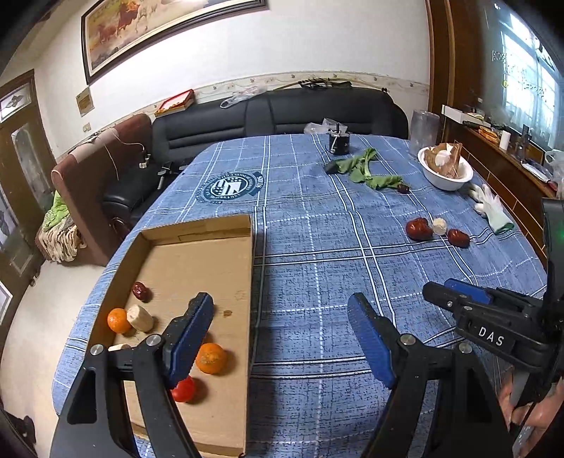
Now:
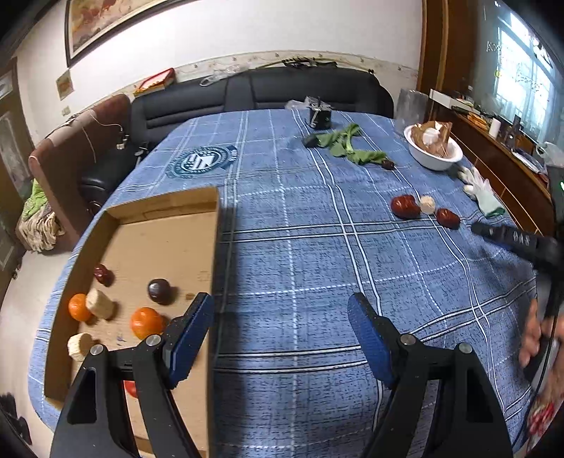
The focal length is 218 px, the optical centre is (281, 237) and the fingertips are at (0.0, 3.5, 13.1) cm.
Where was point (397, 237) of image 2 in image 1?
[411, 259]
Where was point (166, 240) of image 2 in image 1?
[202, 262]
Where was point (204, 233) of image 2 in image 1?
[239, 257]
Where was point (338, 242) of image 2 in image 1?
[358, 264]
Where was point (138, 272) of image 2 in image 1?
[175, 290]
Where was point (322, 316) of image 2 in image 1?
[344, 329]
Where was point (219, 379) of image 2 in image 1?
[254, 384]
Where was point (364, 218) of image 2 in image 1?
[382, 241]
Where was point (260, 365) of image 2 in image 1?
[291, 371]
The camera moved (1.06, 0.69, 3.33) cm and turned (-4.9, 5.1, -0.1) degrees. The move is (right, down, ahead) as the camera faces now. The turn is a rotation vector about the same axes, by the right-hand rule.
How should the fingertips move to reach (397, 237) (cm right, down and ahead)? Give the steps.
In image 1: (411, 259)
Lens distortion: too large to triangulate
Depth ≈ 25.8 cm
Right of the camera ≈ 15.3 cm
Down from the camera ≈ 0.1 cm
Offset = (right, down, depth) - fingertips = (15.3, 0.1, 25.8) - (0.0, 3.5, 13.1) = (15.3, -3.4, 12.7) cm
Between the fingers? no
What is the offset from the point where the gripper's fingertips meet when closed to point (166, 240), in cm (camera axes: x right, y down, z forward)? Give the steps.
In image 1: (202, 262)
Lens distortion: too large to triangulate
Depth ≈ 26.0 cm
Right of the camera ≈ -15.2 cm
Down from the camera ≈ 0.4 cm
Offset = (right, down, depth) - fingertips = (-15.2, 0.4, 26.0) - (0.0, 3.5, 13.1) = (-15.2, -3.1, 12.9) cm
Between the fingers? no
